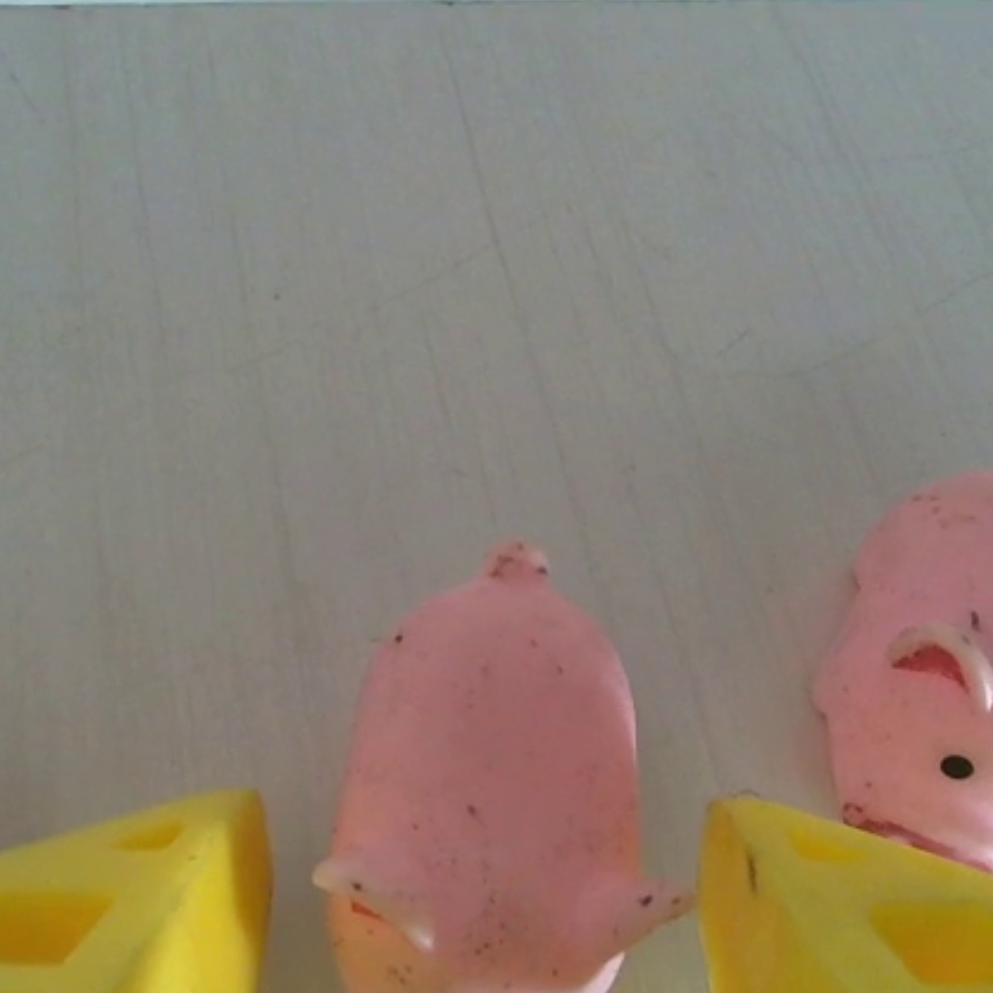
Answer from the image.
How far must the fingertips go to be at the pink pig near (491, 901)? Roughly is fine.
Distance from the fingertips to the pink pig near (491, 901): 16 mm.
